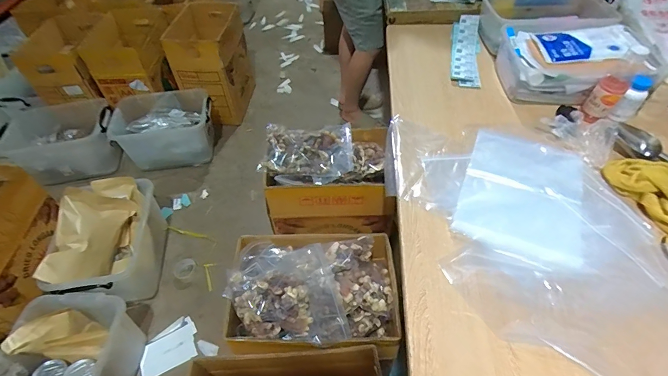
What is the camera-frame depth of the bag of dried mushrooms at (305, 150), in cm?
123.1
